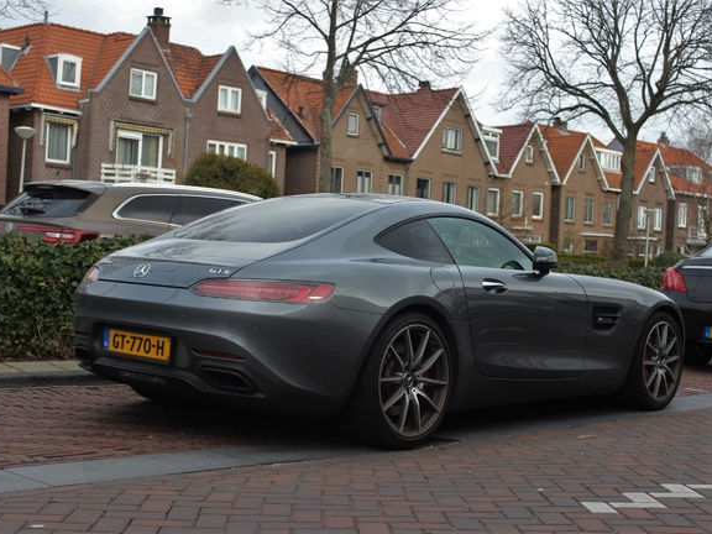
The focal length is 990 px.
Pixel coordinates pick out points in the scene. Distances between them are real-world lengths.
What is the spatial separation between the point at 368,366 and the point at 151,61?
36214mm

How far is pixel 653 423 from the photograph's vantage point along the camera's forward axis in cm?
692

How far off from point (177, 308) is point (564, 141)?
207 feet

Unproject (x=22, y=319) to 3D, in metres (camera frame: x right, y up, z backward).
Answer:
(-2.71, -0.43, -8.07)

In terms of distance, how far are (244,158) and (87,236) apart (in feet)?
108

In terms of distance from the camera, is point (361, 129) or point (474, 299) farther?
point (361, 129)

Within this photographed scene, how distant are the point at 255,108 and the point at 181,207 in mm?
32759

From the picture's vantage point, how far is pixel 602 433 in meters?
6.40

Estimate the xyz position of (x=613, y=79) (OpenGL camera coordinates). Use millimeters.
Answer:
(9261, 6729, -35613)

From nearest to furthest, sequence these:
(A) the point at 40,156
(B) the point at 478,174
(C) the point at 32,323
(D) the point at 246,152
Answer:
(C) the point at 32,323
(A) the point at 40,156
(D) the point at 246,152
(B) the point at 478,174

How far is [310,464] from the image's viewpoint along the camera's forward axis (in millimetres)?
5094

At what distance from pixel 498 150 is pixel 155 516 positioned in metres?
57.0

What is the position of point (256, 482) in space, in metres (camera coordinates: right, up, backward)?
(-0.46, -1.00, -4.58)

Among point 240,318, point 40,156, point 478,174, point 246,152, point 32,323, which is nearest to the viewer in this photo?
point 240,318

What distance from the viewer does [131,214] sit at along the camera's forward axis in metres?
11.1

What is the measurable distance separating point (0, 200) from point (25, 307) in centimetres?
2982

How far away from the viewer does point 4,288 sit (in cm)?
790

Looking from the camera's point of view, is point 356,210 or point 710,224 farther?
point 710,224

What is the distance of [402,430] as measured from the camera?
18.1 feet

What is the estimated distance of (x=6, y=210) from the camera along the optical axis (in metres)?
11.1

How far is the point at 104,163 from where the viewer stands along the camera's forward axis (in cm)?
3754

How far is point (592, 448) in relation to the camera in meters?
5.84

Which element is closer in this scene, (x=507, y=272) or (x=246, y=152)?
(x=507, y=272)
